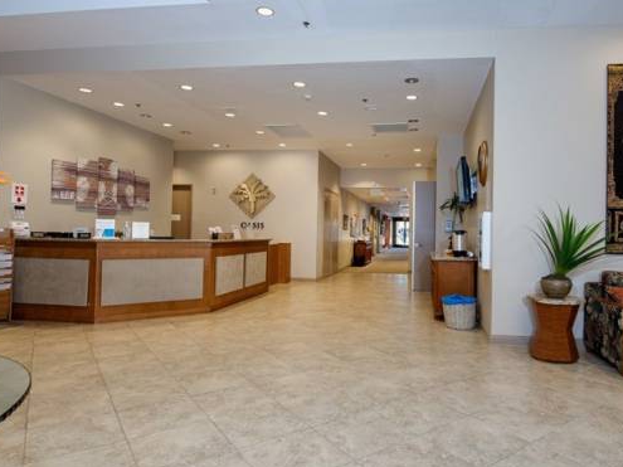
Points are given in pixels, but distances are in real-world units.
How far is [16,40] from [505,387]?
6.61 meters

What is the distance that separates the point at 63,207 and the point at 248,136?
361 centimetres

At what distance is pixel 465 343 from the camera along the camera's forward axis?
459 cm

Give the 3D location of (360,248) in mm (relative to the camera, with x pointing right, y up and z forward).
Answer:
(1780, -523, 15345)

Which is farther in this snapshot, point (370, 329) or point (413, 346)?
point (370, 329)

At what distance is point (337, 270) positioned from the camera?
12664 mm

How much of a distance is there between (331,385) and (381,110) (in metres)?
4.67

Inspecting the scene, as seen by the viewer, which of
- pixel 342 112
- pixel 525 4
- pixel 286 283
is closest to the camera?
pixel 525 4

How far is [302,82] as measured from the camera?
5.60 meters

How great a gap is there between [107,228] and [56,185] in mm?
1491

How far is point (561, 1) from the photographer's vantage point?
12.9ft

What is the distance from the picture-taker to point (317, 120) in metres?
7.39

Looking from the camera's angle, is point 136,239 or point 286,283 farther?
point 286,283

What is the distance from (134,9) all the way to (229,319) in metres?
3.77

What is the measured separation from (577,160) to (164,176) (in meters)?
7.62

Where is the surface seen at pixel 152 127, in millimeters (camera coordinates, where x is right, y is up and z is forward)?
(-3031, 2041, 8349)

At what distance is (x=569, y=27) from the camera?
4.42 m

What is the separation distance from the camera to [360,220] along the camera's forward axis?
17868 mm

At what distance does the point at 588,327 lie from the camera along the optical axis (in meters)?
4.24

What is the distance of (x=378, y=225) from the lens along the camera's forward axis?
25.0m

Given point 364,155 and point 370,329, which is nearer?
point 370,329

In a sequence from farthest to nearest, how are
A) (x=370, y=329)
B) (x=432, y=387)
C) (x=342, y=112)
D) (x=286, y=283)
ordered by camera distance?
(x=286, y=283) > (x=342, y=112) > (x=370, y=329) > (x=432, y=387)

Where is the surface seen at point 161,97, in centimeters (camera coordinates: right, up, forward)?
(-224, 205, 651)
